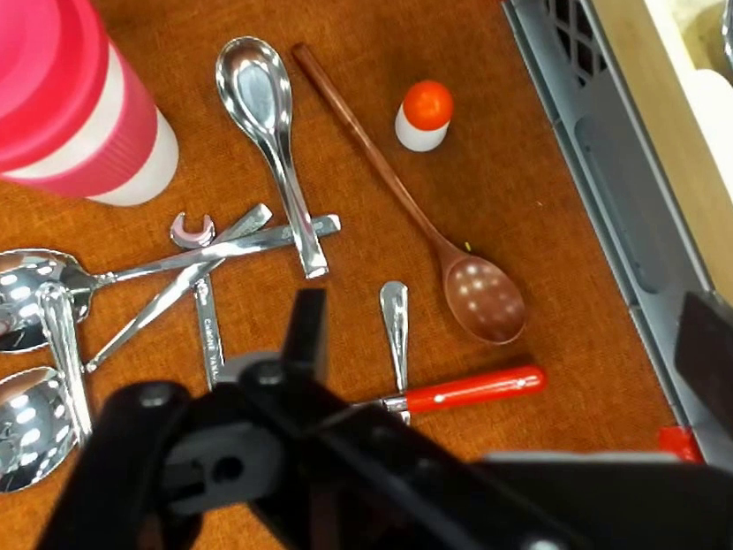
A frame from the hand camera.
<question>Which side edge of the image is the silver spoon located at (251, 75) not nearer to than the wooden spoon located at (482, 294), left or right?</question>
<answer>right</answer>
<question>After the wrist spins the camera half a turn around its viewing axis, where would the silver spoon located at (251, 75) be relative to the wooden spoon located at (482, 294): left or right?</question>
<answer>right</answer>
